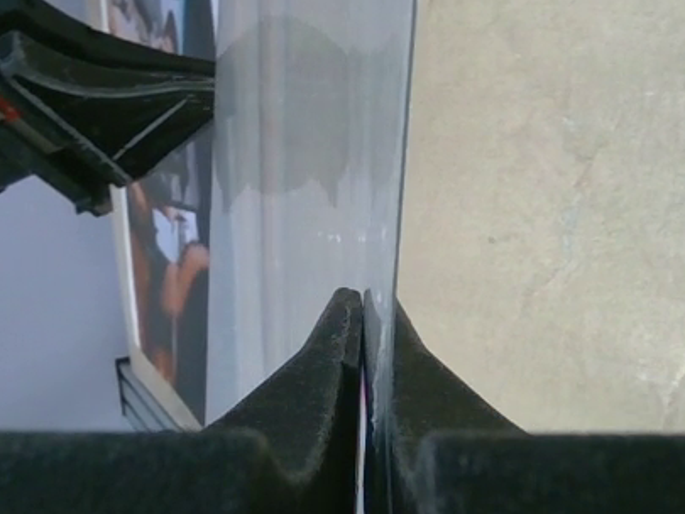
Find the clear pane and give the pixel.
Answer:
[320,65]

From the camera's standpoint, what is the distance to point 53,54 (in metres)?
0.320

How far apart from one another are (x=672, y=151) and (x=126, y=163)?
0.890ft

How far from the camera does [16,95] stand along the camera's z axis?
0.310 meters

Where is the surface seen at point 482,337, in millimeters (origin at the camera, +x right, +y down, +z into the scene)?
(49, 28, 256)

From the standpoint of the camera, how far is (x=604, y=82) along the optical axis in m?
0.190

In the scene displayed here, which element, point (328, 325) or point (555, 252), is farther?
point (555, 252)

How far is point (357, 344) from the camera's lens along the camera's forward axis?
11.1 cm

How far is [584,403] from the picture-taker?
0.715 feet

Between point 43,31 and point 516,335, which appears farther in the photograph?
point 43,31

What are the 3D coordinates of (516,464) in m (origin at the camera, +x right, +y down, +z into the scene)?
(0.008, 0.009, 0.033)

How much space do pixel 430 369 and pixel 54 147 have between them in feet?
0.939

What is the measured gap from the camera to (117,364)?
34.45 inches

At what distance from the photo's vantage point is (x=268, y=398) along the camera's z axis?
9.0cm

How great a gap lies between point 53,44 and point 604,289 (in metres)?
0.259

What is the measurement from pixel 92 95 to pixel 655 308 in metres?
0.253

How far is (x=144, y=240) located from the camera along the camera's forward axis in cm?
66.5

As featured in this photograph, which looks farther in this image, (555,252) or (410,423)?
(555,252)
